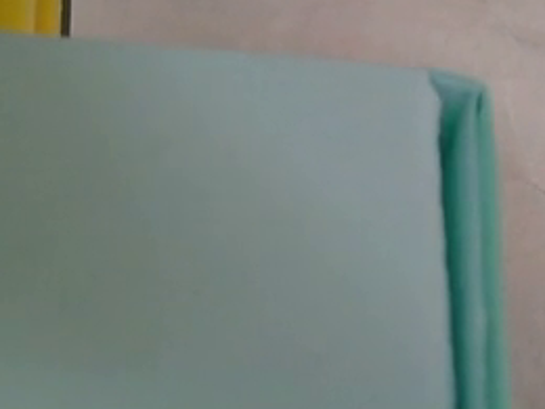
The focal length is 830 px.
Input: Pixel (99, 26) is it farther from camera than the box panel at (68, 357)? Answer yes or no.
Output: Yes.
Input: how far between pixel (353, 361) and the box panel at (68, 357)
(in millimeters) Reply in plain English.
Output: From pixel (353, 361) to the box panel at (68, 357) it is 17 millimeters.
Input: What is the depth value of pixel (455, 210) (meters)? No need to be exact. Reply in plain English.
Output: Pixel (455, 210) lies at roughly 0.06 meters from the camera.
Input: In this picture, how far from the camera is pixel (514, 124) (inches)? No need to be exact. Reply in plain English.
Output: From where the picture was taken, pixel (514, 124) is about 7 inches away.
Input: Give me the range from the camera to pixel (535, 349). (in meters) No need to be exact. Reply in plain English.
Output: The distance between the lens and pixel (535, 349) is 0.15 meters.
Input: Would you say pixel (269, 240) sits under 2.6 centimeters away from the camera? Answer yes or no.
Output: No.
